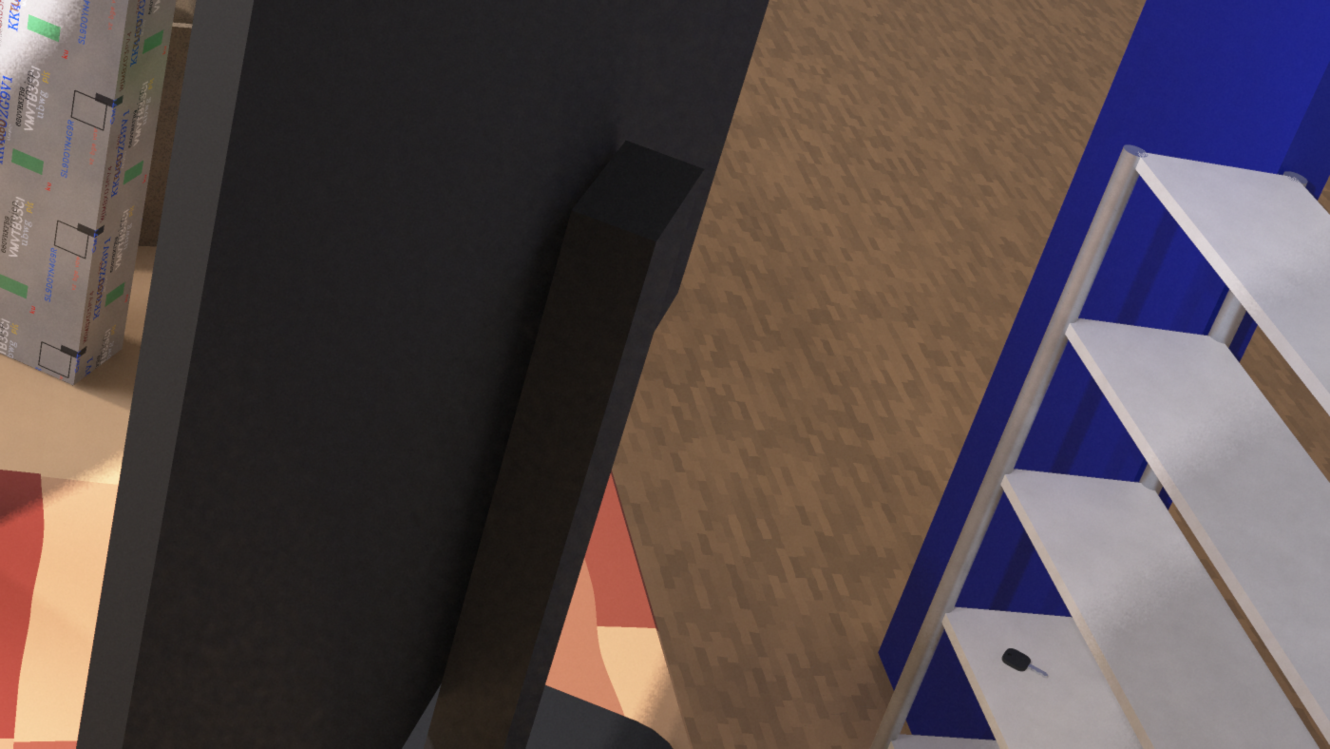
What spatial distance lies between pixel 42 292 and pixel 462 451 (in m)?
0.418

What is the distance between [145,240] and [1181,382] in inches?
41.29

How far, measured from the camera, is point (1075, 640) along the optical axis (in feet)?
6.697

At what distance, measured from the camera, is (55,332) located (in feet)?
3.004

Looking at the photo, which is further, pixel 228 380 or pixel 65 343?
pixel 65 343

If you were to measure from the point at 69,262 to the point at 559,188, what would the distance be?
41.2cm

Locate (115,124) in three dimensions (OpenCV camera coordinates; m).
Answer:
(-0.227, -0.103, 0.863)

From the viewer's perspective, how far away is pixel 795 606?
2563 mm

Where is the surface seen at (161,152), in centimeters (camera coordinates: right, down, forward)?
(-24.4, -10.7, 101.4)

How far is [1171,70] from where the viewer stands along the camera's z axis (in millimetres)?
2026

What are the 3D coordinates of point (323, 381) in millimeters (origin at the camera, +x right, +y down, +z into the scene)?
(-63, 1, 389)

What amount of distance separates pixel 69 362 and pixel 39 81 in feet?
0.425

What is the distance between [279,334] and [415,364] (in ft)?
0.366

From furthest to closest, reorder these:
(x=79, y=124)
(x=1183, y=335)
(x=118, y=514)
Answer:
(x=1183, y=335), (x=79, y=124), (x=118, y=514)

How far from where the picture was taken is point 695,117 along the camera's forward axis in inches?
30.36

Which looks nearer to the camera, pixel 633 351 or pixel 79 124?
pixel 633 351

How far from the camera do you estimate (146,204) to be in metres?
1.027

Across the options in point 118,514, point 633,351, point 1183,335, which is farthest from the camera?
point 1183,335

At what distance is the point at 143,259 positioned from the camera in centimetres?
103.0

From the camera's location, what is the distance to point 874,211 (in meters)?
3.585

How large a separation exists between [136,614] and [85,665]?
0.470m

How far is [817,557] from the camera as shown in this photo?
266.5 centimetres

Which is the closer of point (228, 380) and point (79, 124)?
point (228, 380)
